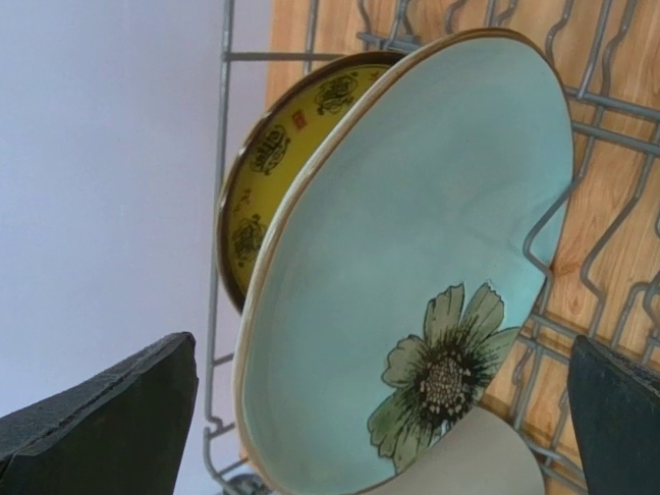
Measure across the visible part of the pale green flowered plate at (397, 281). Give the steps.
True size ≈ 18.5 cm
Opposite edges: (280, 491), (522, 38)
Size in the image = √((522 - 280)² + (491 - 38)²) = 514 px
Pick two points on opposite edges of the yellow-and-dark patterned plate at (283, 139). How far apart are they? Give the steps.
True size ≈ 10.7 cm
Opposite edges: (218, 262), (350, 55)
Size in the image = √((350 - 218)² + (262 - 55)²) = 246 px
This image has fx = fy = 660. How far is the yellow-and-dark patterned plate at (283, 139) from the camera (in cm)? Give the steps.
Depth = focal length · true size / size in the image = 660 · 10.7 / 246 = 28.7 cm
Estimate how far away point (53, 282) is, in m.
0.397
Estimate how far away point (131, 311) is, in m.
0.450
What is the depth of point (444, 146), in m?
0.248
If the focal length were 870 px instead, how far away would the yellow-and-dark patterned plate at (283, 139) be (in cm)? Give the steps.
Depth = focal length · true size / size in the image = 870 · 10.7 / 246 = 37.8 cm
